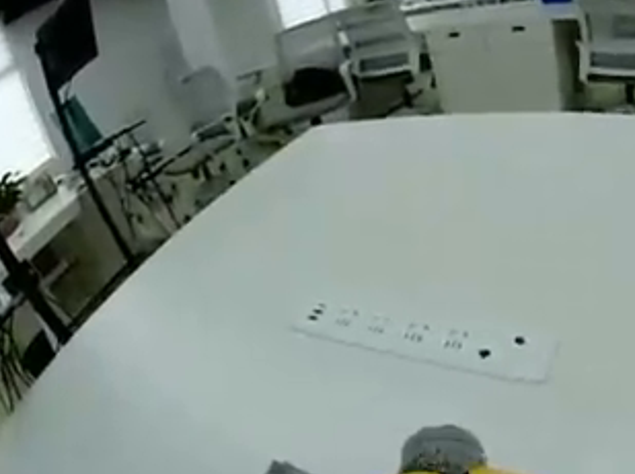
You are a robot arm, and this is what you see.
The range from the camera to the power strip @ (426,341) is 15.6 inches.
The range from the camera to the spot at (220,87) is 130.6 inches.
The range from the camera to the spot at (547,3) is 97.2 inches.
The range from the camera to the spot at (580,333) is 12.8 inches.
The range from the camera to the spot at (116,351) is 23.8 inches.
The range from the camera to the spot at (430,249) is 20.3 inches.
